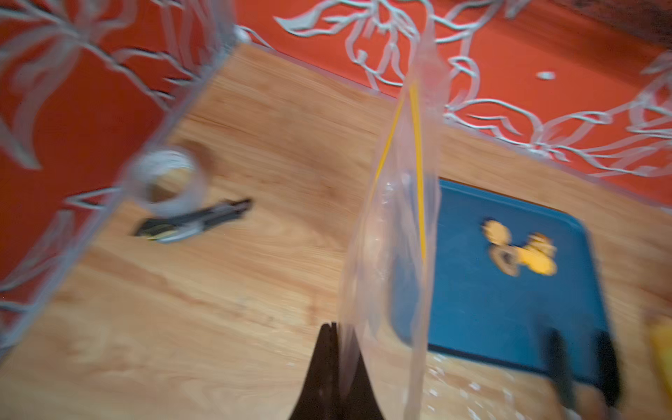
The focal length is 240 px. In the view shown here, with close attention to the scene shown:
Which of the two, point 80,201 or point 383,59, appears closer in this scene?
point 80,201

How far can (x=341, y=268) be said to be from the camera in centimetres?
36.6

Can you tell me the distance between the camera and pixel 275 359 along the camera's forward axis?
30.9 cm

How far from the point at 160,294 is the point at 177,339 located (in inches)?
2.36

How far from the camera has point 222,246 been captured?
0.349 metres

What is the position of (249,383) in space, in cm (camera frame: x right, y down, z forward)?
(-11.4, 21.2, 29.5)

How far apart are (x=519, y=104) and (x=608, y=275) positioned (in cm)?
34.3

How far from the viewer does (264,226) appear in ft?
1.216

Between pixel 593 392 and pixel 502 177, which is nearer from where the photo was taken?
pixel 593 392

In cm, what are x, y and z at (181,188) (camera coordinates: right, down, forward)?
(-25.0, -2.2, 37.0)

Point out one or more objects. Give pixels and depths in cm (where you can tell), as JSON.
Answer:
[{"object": "tape roll", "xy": [167, 181], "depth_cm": 37.1}, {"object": "clear resealable bag", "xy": [392, 218]}, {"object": "black cutter", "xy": [192, 222], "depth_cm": 33.5}]

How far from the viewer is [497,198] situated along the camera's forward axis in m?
0.454

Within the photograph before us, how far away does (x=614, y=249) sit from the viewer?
1.521 feet

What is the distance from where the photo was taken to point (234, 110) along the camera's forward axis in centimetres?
44.4

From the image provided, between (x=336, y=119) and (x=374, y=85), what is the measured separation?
12.5 centimetres

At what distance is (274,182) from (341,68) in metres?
0.280

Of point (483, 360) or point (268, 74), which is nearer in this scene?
point (483, 360)

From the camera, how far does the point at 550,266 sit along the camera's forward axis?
401 millimetres
